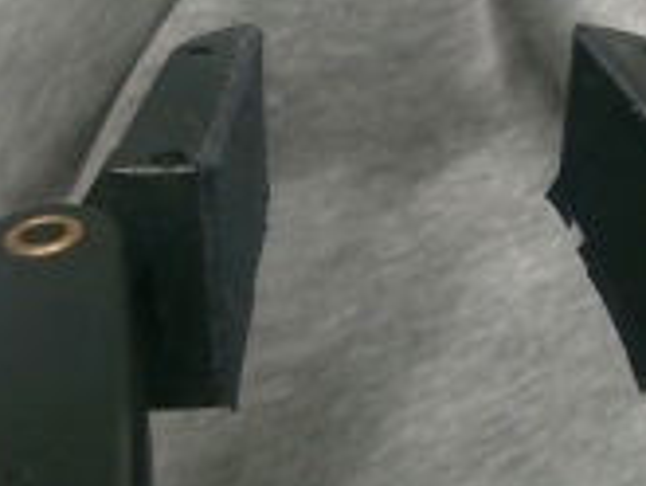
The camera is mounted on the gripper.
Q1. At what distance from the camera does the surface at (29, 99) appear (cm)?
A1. 11.1 cm

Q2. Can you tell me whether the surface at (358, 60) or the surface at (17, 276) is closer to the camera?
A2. the surface at (17, 276)

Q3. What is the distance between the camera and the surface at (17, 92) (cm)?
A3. 11.1 cm

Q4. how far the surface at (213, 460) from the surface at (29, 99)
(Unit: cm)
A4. 5.1 cm

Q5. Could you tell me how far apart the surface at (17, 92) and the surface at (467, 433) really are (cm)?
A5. 7.2 cm

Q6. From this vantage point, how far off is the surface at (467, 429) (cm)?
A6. 10.9 cm

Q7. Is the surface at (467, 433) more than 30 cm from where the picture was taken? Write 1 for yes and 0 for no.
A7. 0

